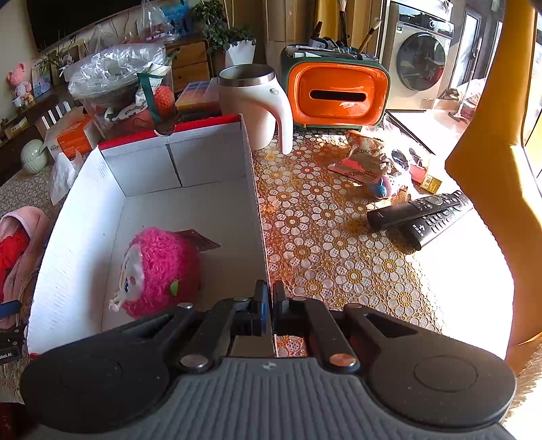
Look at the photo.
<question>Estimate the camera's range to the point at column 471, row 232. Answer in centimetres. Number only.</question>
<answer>29.2</answer>
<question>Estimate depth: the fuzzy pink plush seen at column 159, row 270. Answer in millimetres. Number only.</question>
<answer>191</answer>
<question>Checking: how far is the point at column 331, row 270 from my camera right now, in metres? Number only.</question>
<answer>0.275</answer>
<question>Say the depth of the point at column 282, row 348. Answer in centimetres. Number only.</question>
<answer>22.1</answer>
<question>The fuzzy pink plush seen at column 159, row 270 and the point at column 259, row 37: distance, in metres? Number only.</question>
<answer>1.738</answer>
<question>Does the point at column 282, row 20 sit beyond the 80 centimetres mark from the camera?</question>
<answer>Yes</answer>
